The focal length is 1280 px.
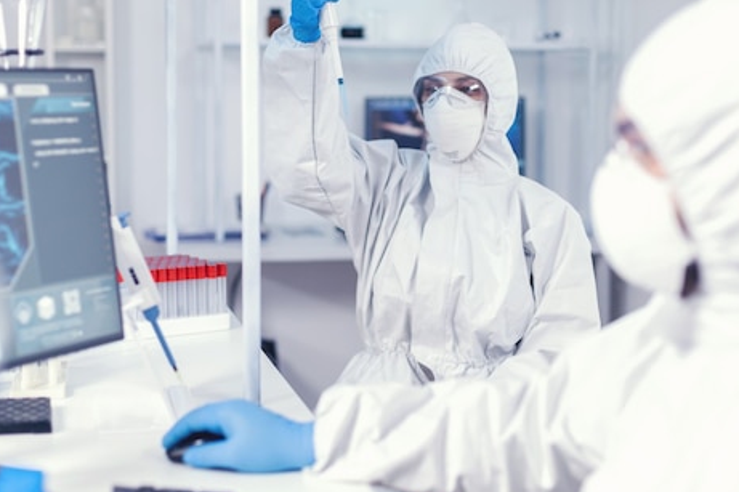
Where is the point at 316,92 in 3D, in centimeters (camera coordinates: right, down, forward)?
(-9, -27, 228)

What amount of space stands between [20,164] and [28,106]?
0.21 ft

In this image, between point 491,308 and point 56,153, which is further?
point 491,308

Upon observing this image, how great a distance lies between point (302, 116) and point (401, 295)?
15.6 inches

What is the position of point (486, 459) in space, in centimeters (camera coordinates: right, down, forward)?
(13, 23, 140)

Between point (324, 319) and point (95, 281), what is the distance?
309 cm

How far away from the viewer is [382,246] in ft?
8.13

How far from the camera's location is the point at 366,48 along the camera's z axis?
4400mm

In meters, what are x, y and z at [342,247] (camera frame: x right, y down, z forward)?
(-0.09, 0.01, 4.12)

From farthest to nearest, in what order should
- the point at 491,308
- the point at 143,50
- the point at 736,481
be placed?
the point at 143,50, the point at 491,308, the point at 736,481

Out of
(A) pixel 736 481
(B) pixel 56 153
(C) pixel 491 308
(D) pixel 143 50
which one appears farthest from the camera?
(D) pixel 143 50

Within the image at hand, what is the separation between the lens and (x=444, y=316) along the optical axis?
7.93 feet

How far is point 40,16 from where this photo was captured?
1899 mm

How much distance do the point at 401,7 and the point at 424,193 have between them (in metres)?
2.08

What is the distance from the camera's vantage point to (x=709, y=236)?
3.58 feet

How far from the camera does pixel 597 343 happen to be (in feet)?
4.41

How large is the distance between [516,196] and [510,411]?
3.80 ft

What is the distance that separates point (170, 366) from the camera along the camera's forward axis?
1.92m

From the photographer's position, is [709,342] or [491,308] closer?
[709,342]

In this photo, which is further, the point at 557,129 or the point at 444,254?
the point at 557,129

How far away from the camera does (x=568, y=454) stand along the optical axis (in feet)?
4.46

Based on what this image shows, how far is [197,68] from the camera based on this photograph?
434 cm

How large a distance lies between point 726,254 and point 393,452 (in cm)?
50
